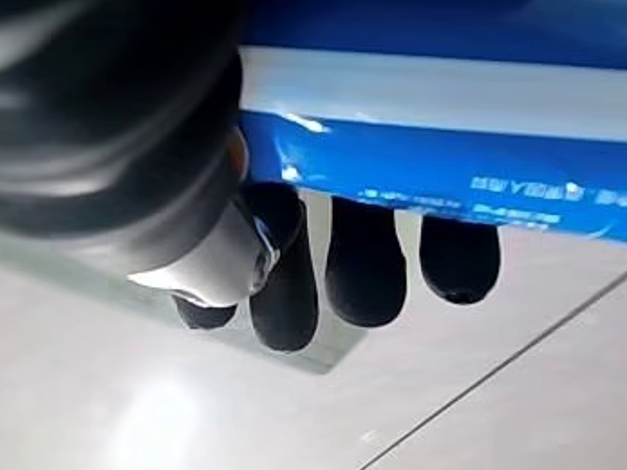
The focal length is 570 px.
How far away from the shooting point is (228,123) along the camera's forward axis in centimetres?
7.7

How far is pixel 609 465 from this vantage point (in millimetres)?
696

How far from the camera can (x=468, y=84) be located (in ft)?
0.243

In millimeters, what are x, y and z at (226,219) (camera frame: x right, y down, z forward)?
(-14, -2, 93)

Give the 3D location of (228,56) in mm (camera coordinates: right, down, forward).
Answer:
(-10, -22, 72)

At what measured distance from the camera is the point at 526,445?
0.680 meters

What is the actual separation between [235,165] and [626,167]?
5.2 cm

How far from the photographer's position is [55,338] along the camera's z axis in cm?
61.1

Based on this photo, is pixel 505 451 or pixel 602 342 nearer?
pixel 602 342

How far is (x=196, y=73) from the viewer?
0.207ft

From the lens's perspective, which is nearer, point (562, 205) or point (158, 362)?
point (562, 205)

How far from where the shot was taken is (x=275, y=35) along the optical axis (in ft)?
0.262

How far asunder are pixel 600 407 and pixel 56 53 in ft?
2.274

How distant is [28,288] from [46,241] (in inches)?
21.56

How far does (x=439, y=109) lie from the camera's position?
0.076 meters

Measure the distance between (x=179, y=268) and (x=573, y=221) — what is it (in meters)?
0.060

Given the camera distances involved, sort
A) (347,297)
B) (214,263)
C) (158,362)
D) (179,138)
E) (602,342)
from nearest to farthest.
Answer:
(179,138) → (214,263) → (347,297) → (602,342) → (158,362)

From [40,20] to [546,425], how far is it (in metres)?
0.710

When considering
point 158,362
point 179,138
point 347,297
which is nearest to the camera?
point 179,138

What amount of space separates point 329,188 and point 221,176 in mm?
20

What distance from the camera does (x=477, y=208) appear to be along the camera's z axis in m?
0.087

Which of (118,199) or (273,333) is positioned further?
(273,333)

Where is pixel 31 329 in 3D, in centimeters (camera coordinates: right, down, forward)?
(-29.8, 10.1, 60.1)
